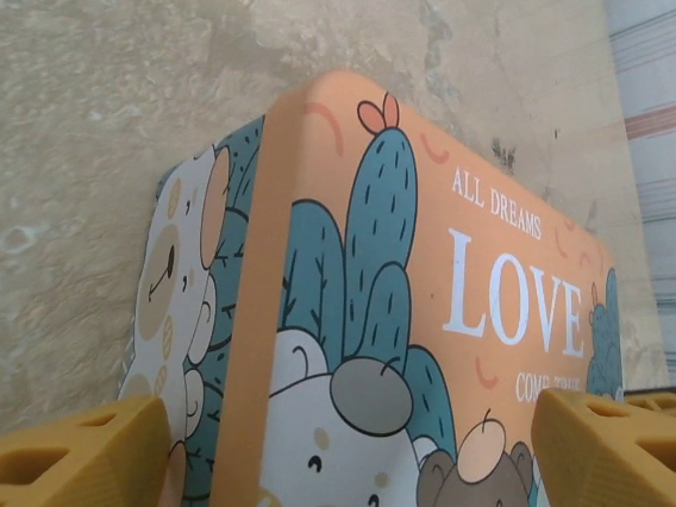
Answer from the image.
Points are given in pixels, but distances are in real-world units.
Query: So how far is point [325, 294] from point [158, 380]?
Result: roughly 5.0 centimetres
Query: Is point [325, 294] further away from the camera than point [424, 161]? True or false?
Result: false
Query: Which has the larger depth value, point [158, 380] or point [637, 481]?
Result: point [158, 380]
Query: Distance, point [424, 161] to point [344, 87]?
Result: roughly 2.6 centimetres
